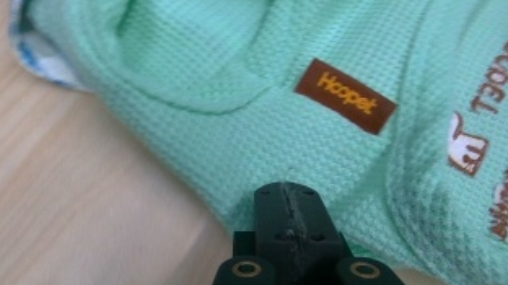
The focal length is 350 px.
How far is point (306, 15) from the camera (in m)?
0.116
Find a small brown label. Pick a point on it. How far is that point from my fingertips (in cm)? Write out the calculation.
Where the fingertips would meet: pixel (282, 214), depth ≈ 11.4 cm
Small brown label: pixel (337, 90), depth ≈ 10.5 cm
Forward = object depth − fingertip depth = 10.5 − 11.4 = -0.9 cm
Right of the fingertips ≈ 1.6 cm
Down from the fingertips ≈ -3.7 cm
Distance = √(forward² + right² + down²) = √((-0.9)² + 1.6² + (-3.7)²) = 4.1 cm
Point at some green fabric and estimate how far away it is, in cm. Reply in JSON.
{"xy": [192, 62], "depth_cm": 10.8}
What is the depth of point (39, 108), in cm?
12.3
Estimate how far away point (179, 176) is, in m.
0.106
